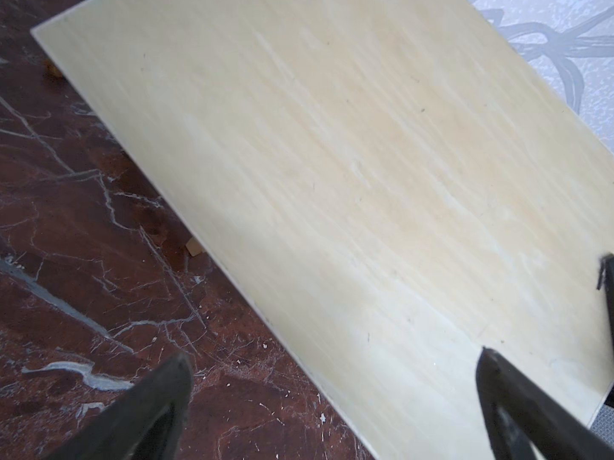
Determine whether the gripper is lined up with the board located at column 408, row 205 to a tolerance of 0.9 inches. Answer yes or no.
no
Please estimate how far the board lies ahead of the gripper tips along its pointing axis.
around 4.7 inches
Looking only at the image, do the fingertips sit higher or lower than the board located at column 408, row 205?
lower
